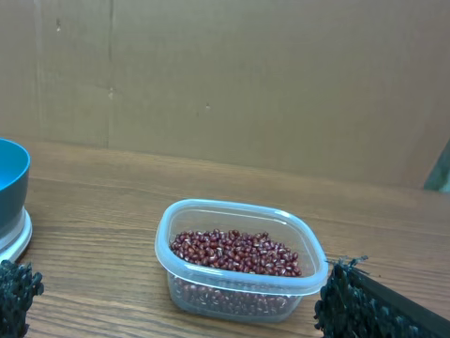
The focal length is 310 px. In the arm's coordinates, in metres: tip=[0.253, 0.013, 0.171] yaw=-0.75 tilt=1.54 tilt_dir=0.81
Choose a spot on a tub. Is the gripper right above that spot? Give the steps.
Tub: at (240, 261)
Going straight down, the gripper lands: below the picture
Gap right in the picture ~ 0.073 m
Gap up in the picture ~ 0.155 m
Picture right, in the arm's axes = (cos(yaw), sin(yaw)) = (cos(-0.75), sin(-0.75)) = (0.732, -0.682)
Picture up, in the arm's axes = (-sin(yaw), cos(yaw)) = (0.682, 0.732)
Move = gap right * picture right + gap up * picture up = 0.073 * (0.732, -0.682) + 0.155 * (0.682, 0.732) = (0.159, 0.064) m
New position = tip + move = (0.253, 0.013) + (0.159, 0.064) = (0.412, 0.077) m
Distance to move = sqrt(0.159**2 + 0.064**2) = 0.171 m
Lined up (within 0.02 m)? 0.171 >= 0.02, so no
